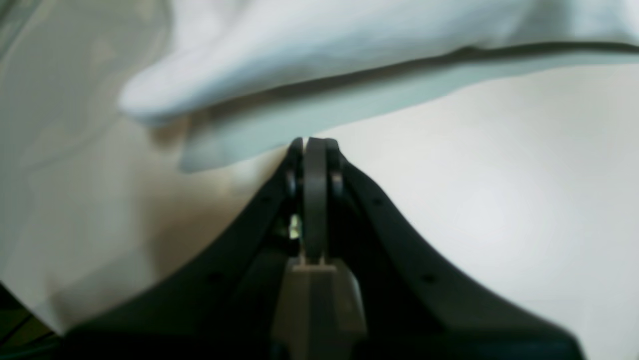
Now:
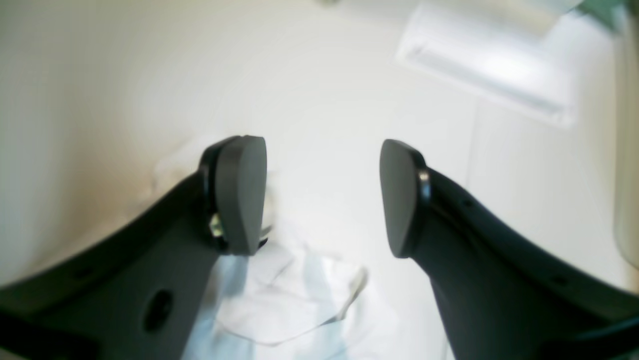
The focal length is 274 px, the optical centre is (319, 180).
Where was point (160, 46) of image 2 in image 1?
out of view
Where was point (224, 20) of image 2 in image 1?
out of view
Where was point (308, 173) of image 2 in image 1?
out of view
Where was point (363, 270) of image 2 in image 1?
out of view
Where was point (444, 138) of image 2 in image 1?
out of view
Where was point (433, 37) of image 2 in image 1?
out of view
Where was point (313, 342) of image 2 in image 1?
out of view
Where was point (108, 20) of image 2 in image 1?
out of view
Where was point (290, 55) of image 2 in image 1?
out of view
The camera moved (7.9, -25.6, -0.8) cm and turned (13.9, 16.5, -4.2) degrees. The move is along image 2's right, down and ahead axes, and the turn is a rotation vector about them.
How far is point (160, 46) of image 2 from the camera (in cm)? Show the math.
In image 1: out of view, so can't triangulate
Estimated depth: about 28.3 cm
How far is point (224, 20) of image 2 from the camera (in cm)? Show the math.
In image 1: out of view, so can't triangulate
Estimated depth: about 30.7 cm
